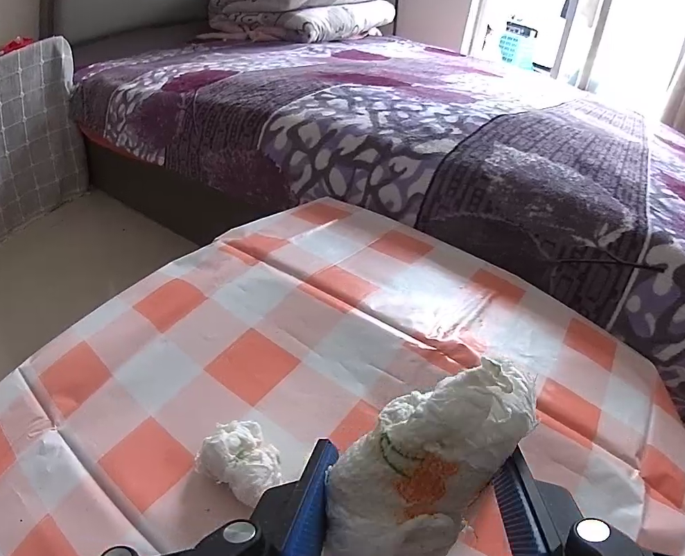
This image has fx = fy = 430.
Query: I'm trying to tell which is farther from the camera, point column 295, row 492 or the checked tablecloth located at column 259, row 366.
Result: The farther one is the checked tablecloth located at column 259, row 366.
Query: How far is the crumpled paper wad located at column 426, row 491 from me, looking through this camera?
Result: 9.0 cm or so.
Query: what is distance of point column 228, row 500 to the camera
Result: Its depth is about 23.5 cm.
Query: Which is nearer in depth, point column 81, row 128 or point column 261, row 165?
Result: Closer: point column 261, row 165
